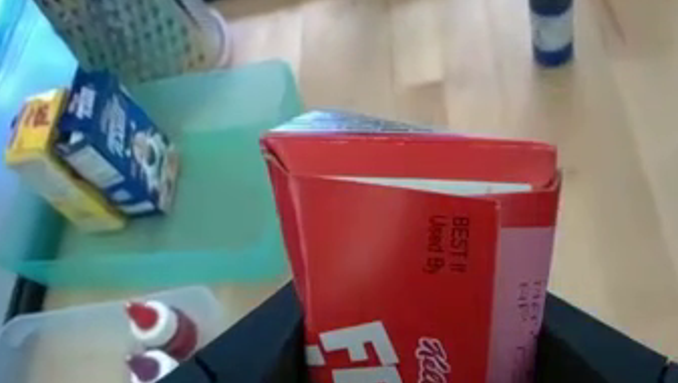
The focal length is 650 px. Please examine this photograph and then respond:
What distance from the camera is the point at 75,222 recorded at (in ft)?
2.064

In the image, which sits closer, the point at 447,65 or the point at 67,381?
the point at 67,381

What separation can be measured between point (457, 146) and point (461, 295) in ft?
0.064

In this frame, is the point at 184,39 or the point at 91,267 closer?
the point at 91,267

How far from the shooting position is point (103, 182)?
54.8cm

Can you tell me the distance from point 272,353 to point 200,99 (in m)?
0.568

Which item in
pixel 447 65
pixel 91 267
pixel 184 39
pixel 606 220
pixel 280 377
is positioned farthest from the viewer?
pixel 184 39

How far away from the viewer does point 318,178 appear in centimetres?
8.4

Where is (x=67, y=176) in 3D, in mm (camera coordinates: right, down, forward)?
(-223, -12, 537)

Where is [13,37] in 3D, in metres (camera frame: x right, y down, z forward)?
(-1.221, -0.577, 2.443)

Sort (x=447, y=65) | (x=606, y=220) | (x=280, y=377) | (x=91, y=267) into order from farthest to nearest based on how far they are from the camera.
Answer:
(x=447, y=65) > (x=91, y=267) > (x=606, y=220) > (x=280, y=377)

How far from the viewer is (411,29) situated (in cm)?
64.0

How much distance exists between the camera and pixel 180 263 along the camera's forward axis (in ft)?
1.694

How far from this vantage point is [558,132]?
52.8cm

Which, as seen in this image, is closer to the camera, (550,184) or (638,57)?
(550,184)

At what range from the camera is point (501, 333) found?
0.275 ft

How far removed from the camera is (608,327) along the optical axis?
8.4 centimetres

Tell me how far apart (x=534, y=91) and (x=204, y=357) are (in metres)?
0.525

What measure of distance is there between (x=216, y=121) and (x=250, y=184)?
8.4 cm

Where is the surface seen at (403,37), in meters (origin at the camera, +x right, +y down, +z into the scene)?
(0.063, -0.151, 0.637)

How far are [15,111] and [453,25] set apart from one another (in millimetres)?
1972

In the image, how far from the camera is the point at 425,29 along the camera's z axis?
24.96 inches
